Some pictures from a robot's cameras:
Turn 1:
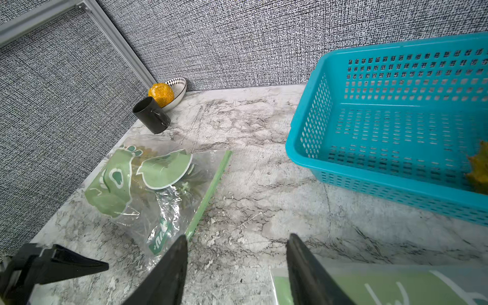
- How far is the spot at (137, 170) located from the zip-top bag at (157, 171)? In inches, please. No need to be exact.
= 2
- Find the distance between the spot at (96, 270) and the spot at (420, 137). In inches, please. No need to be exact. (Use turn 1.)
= 23
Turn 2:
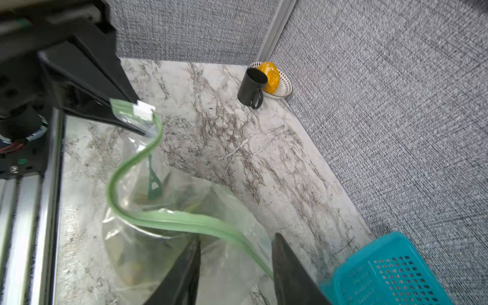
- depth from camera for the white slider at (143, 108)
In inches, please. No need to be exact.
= 5
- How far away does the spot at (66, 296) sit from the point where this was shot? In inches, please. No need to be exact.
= 10
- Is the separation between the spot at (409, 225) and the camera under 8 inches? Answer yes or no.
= No.
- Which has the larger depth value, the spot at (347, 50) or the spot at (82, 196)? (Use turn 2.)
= spot at (347, 50)
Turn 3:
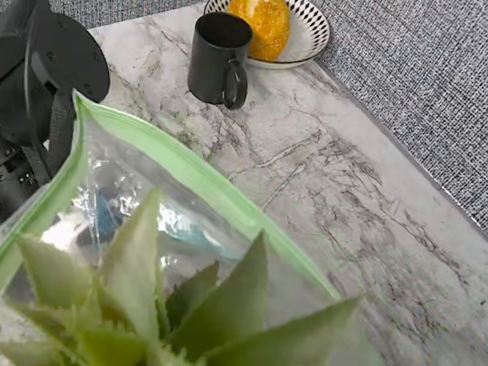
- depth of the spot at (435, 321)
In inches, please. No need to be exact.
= 23
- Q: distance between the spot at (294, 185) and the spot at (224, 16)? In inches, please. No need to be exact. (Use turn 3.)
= 10
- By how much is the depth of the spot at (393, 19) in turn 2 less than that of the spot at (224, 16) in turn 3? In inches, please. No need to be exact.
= 9
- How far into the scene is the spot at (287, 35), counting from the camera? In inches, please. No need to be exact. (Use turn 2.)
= 29
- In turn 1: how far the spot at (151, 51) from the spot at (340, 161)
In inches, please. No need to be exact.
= 31
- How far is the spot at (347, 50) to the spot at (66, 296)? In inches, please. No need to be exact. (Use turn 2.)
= 33
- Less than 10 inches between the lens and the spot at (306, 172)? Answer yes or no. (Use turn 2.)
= No.
